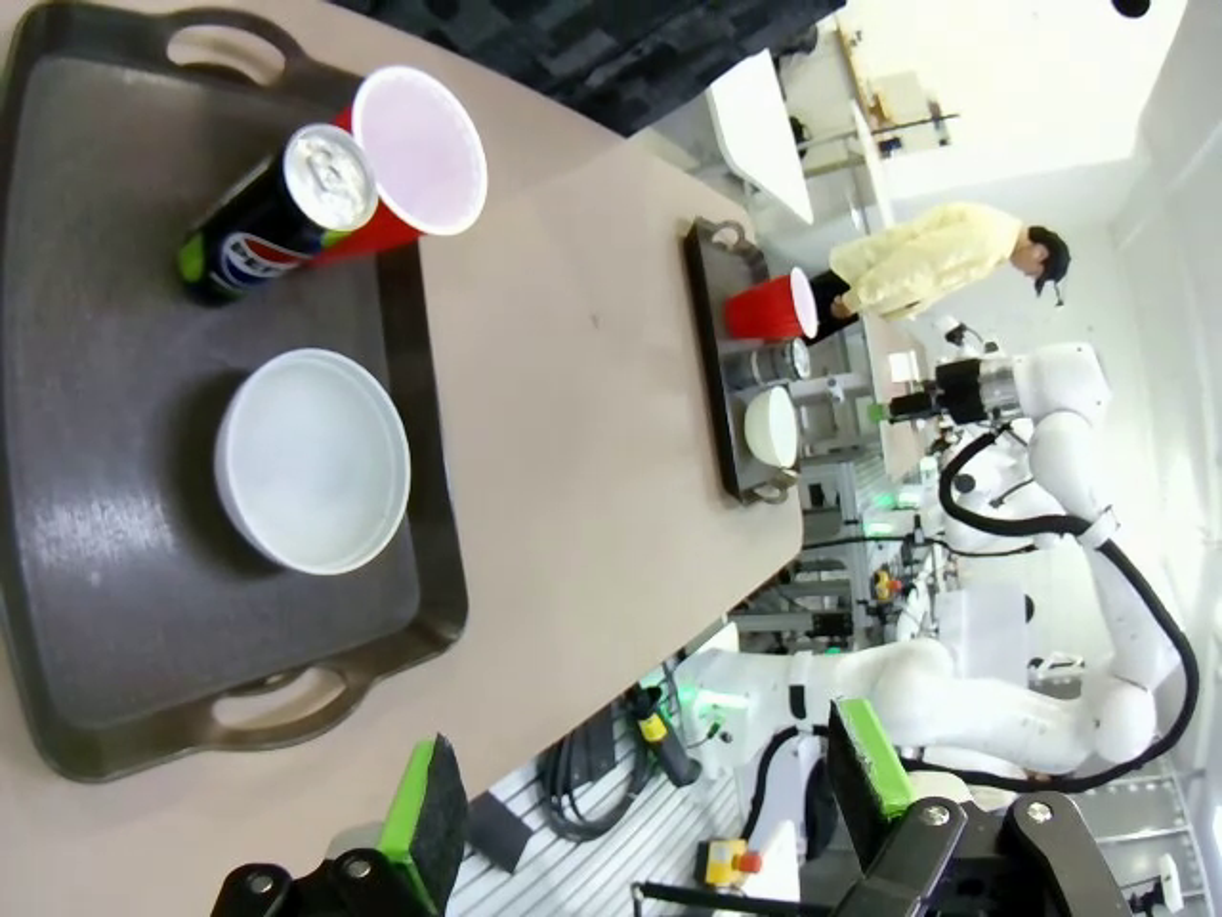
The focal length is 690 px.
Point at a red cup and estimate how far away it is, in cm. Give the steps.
Location: (774, 310)
Opposite edges: (768, 281), (772, 339)
Size in pixels = sqrt((772 - 768)^2 + (339 - 281)^2) = 58 px
Real size: about 8.3 cm
Depth = focal length * real size / size in pixels = 690 * 8.3 / 58 = 98.7 cm
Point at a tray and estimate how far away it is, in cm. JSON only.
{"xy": [146, 616], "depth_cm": 29.2}
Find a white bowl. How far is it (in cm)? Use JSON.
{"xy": [312, 444], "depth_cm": 37.3}
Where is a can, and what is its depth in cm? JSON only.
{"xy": [312, 191], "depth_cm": 26.8}
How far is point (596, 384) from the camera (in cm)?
70.3
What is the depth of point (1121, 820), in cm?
270.1
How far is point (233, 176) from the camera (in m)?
0.351
